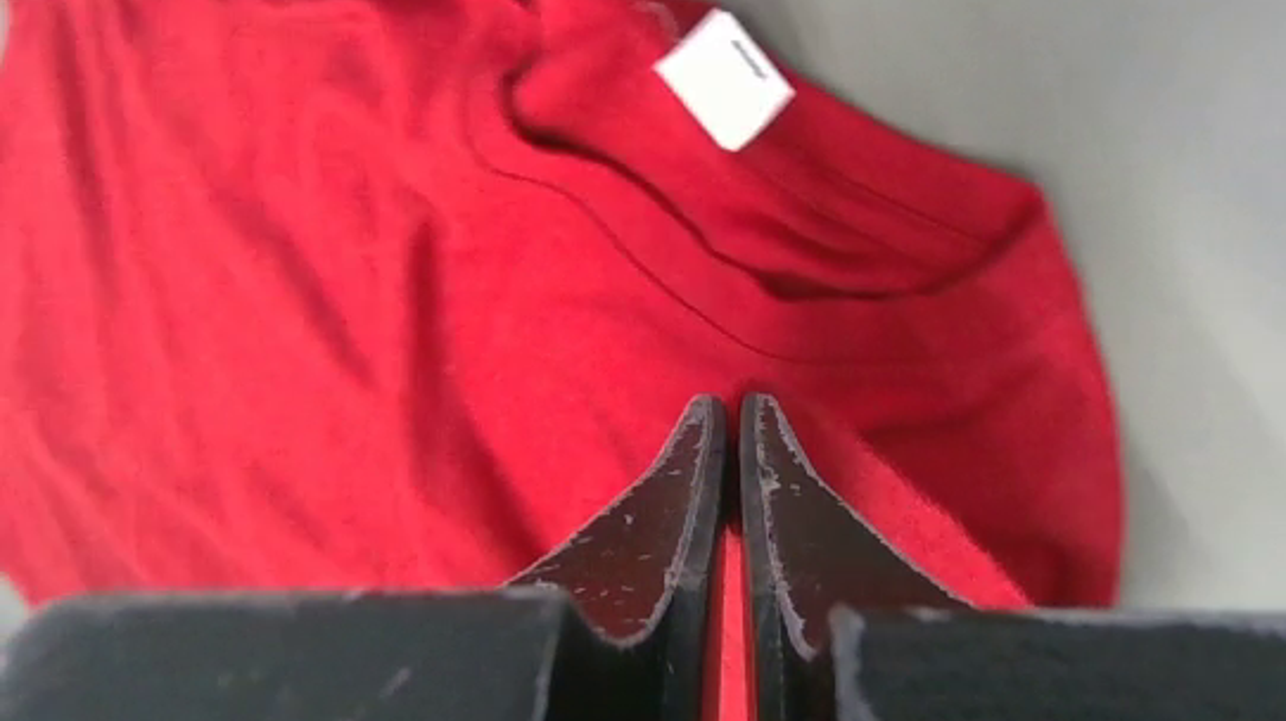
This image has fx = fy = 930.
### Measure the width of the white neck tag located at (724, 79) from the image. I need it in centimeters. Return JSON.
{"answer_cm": 2.8}

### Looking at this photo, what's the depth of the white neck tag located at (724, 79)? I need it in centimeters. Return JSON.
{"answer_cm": 21.6}

